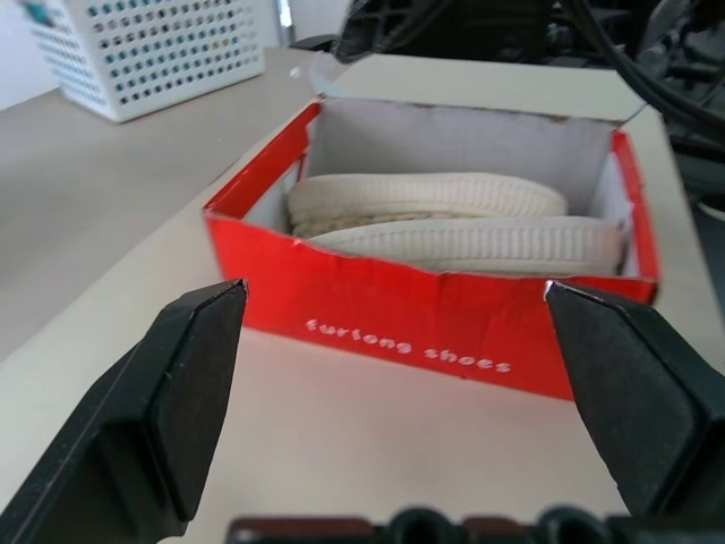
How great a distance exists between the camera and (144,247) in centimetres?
32.2

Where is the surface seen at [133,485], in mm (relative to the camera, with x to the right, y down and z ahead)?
(-32, 29, 61)

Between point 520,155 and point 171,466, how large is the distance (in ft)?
0.939

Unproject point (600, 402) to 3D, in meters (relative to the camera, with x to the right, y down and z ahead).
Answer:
(0.043, 0.023, 0.080)

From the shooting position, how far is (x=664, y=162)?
36.5 cm

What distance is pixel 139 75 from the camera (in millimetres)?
489

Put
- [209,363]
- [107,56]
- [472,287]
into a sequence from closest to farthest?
[209,363] < [472,287] < [107,56]

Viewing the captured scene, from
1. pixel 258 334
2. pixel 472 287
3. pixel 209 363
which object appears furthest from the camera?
pixel 258 334

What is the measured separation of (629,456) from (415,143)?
267 millimetres

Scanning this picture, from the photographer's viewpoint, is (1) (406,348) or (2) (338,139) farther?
(2) (338,139)

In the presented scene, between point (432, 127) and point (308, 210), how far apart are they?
0.334 ft

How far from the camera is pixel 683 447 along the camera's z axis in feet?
0.198

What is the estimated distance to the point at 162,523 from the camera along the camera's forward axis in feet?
0.222

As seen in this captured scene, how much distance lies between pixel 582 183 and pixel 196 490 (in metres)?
0.295

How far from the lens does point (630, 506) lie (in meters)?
0.070

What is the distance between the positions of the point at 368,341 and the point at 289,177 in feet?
0.406

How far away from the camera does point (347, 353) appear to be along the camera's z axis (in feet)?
0.778

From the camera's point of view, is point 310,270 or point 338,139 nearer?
point 310,270

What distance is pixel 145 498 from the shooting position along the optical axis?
0.209 feet

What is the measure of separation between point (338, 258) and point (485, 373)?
0.091 m

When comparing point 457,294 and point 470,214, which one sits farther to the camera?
point 470,214

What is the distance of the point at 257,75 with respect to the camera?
0.605 metres

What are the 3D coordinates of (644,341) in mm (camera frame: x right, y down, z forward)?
(45, 11, 70)
